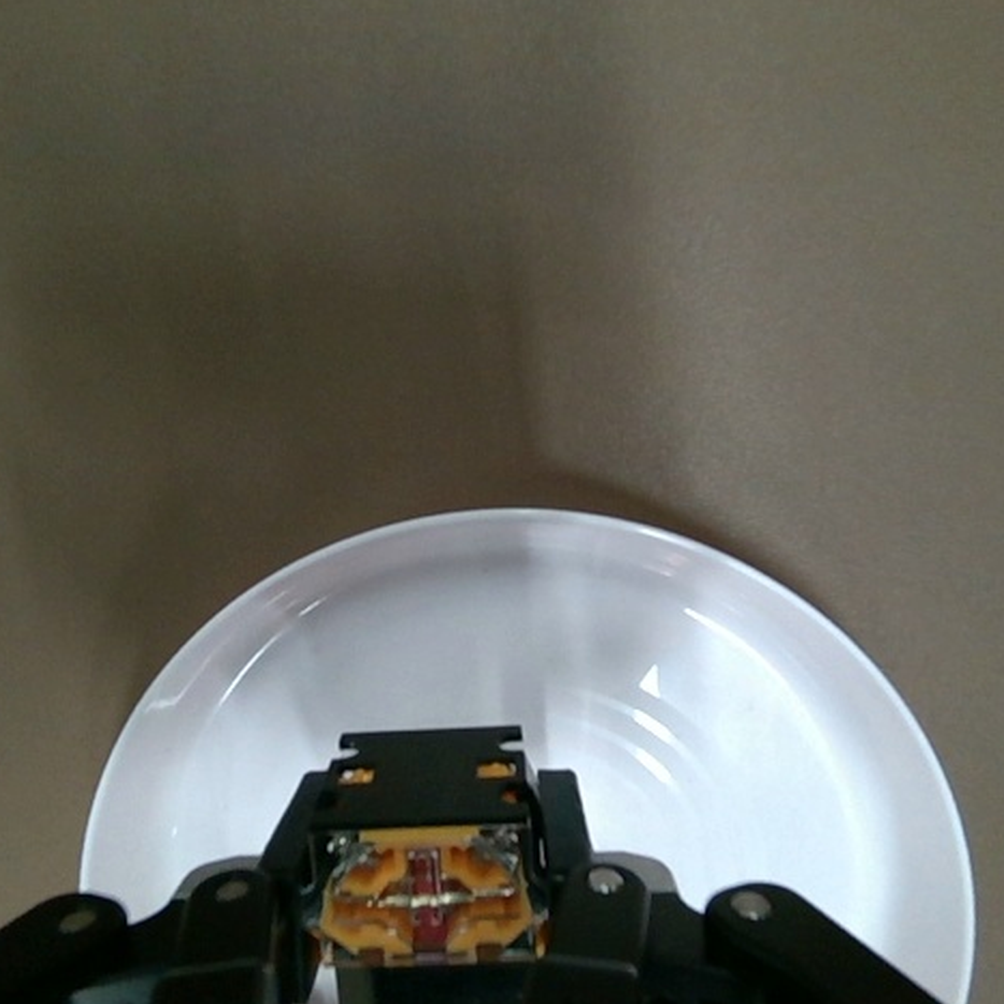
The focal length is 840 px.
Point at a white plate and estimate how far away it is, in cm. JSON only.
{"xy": [738, 744], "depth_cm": 17.7}
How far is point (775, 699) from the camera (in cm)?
17.4
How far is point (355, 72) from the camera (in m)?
0.163
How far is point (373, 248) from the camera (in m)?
0.169
